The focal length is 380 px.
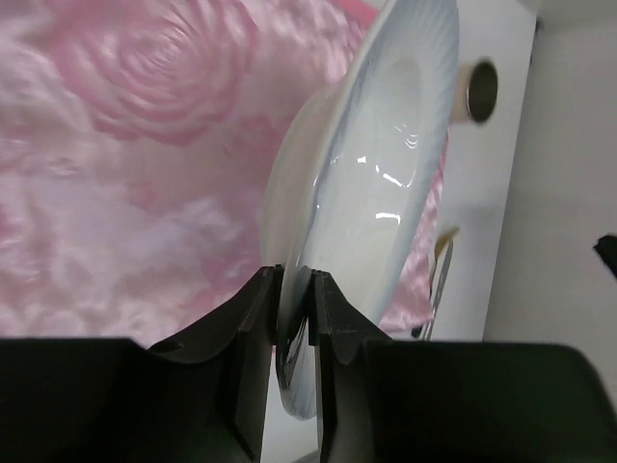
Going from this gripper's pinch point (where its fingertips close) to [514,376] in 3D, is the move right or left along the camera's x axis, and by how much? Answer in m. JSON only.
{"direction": "right", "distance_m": 0.024}

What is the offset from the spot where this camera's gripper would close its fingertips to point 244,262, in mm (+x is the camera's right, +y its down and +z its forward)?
(-58, 11, 229)

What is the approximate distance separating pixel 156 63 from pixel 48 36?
6.9 centimetres

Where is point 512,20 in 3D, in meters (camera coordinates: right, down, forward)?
(0.346, -0.364, 0.636)

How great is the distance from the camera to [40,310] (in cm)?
26.6

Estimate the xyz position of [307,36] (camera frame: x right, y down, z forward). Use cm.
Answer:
(-0.1, -19.4, 36.8)

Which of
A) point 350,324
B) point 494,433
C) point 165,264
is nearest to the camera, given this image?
point 494,433

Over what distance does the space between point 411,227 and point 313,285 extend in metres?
0.162

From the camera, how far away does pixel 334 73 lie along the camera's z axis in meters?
0.400

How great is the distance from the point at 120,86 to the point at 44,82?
47mm

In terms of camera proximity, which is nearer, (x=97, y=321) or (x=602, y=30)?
(x=97, y=321)

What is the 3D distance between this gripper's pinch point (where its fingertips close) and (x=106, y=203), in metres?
0.206

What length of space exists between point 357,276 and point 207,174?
0.170 m

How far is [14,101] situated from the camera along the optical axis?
24.0cm

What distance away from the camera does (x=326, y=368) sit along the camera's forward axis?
33 mm

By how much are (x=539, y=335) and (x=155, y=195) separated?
785 mm

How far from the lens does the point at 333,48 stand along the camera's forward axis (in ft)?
1.281

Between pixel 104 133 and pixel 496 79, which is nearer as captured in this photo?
pixel 104 133

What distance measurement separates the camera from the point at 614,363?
0.673m

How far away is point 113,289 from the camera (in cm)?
30.0

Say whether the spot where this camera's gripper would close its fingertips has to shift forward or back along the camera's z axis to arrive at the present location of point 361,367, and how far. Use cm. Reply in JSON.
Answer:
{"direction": "back", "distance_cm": 11.7}

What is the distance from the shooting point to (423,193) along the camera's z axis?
0.265 metres

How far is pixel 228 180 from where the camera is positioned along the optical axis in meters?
0.350

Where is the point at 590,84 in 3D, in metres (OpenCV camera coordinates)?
(0.519, -0.277, 0.689)

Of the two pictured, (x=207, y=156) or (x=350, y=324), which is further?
(x=207, y=156)

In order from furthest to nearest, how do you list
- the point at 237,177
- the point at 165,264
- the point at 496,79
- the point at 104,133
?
1. the point at 496,79
2. the point at 237,177
3. the point at 165,264
4. the point at 104,133

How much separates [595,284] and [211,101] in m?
0.742
